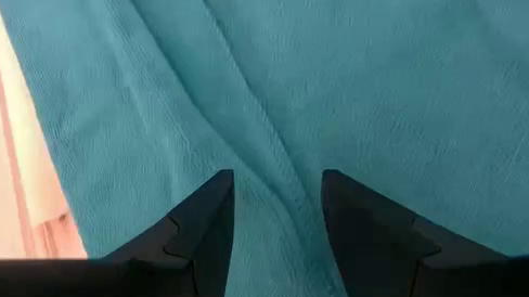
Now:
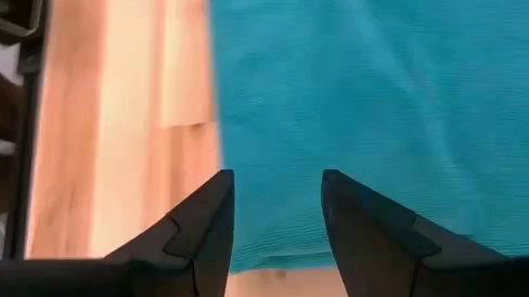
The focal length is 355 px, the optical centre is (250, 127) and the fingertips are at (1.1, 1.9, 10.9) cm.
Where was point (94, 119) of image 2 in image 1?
out of view
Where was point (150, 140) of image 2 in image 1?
[25, 239]
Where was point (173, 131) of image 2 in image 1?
[43, 227]
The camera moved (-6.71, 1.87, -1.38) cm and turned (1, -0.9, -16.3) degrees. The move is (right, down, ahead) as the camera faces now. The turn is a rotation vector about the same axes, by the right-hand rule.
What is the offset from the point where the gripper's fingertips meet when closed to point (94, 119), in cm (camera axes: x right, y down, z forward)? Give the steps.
Match in image 1: out of view, so can't triangulate
Estimated depth ≈ 21.1 cm
Right of the camera = (x − centre x) × depth / focal length = (94 − 250) × 21.1 / 355 = -9.3 cm
Down from the camera = (y − centre y) × depth / focal length = (119 − 127) × 21.1 / 355 = -0.5 cm
From the fingertips = (right, down, depth) − fingertips = (-9.3, -0.5, 21.1) − (1.1, 1.9, 10.9) = (-10.4, -2.4, 10.2) cm
Is that point where the fingertips would close? no
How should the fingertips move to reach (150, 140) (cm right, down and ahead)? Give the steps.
Match in image 1: (25, 239)
Lens distortion: small
Corrected for the turn = (25, 239) rotated by (-1, 0.9, 16.3) degrees = (9, 178)
Disparity in x = 9 − 150 = -141 px
Pixels from centre = 9 − 250 = -241 px
Depth = (focal length × move right − pixels from centre × move ahead) / disparity = (355 × (-6.71) − (-241) × (-1.38)) / (-141) = (-2382.05 − 332.58) / (-141) = -2714.63 / (-141) = 19.3 cm
Right of the camera = (x − centre x) × depth / focal length = (150 − 250) × 19.3 / 355 = -5.4 cm
Down from the camera = (y − centre y) × depth / focal length = (140 − 127) × 19.3 / 355 = 0.7 cm
From the fingertips = (right, down, depth) − fingertips = (-5.4, 0.7, 19.3) − (1.1, 1.9, 10.9) = (-6.5, -1.2, 8.4) cm
Is that point where the fingertips would close? no
